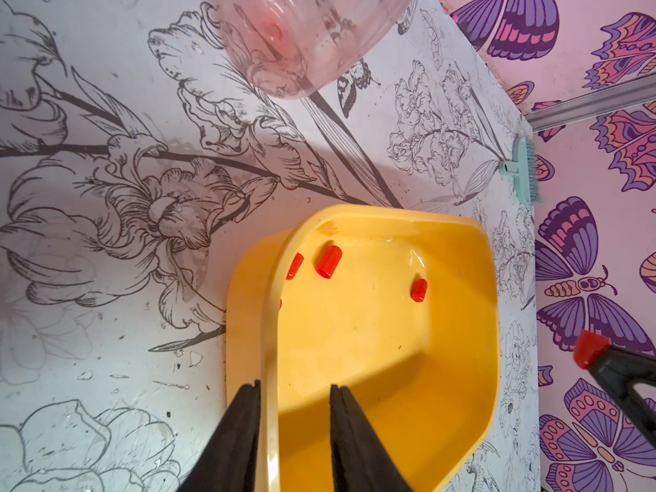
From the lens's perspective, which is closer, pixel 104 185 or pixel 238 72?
pixel 104 185

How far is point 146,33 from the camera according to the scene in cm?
13.3

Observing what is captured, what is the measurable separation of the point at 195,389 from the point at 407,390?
19.5 centimetres

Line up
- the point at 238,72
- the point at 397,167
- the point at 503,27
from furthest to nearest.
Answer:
1. the point at 503,27
2. the point at 397,167
3. the point at 238,72

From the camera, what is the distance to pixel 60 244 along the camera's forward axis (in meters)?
0.108

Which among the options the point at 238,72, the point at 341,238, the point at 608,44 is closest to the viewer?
the point at 238,72

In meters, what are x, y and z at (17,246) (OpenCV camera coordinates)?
(-0.123, 0.000, 0.098)

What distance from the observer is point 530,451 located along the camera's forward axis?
55.9 cm

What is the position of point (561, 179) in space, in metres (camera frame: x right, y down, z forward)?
(0.489, -0.133, 0.655)

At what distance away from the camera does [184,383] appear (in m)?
0.141

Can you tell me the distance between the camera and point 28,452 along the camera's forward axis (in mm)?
99

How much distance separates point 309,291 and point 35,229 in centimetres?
14.5

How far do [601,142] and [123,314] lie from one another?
0.837 m

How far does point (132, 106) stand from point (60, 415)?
133 millimetres

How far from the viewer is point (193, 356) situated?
14.5 cm

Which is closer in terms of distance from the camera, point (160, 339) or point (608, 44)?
point (160, 339)

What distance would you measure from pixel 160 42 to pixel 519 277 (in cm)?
61.7

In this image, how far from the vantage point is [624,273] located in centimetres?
58.4

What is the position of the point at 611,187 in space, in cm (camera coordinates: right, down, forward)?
(54.1, -10.6, 60.7)

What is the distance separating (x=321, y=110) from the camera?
0.217 metres

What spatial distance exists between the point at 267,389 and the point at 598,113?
32.32 inches

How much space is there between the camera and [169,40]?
0.141 m

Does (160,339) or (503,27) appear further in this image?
(503,27)
